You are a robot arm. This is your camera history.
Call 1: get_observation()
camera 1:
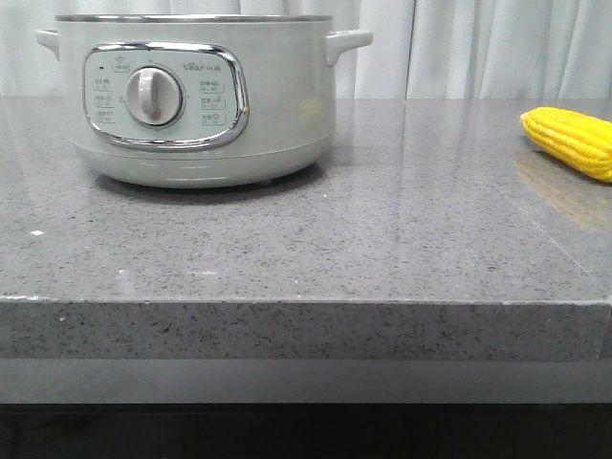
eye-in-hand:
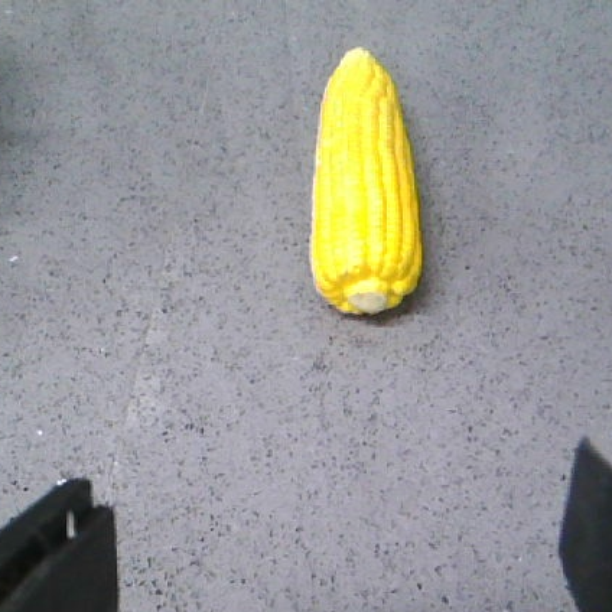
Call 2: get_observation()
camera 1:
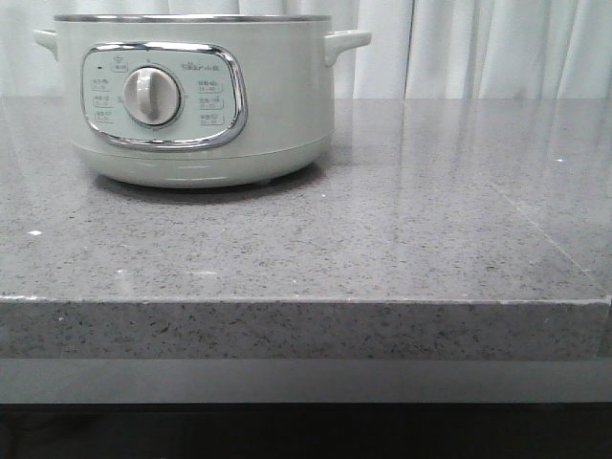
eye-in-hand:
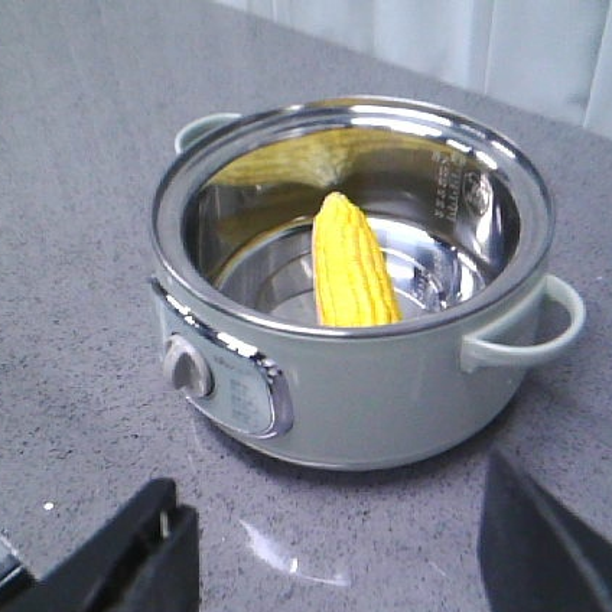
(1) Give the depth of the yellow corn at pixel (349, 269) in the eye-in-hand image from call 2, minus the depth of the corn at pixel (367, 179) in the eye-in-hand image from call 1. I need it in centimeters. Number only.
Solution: 11.0
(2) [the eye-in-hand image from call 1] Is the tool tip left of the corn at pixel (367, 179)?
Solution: yes
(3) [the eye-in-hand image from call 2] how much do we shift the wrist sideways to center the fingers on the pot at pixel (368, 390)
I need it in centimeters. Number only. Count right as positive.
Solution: 2.0
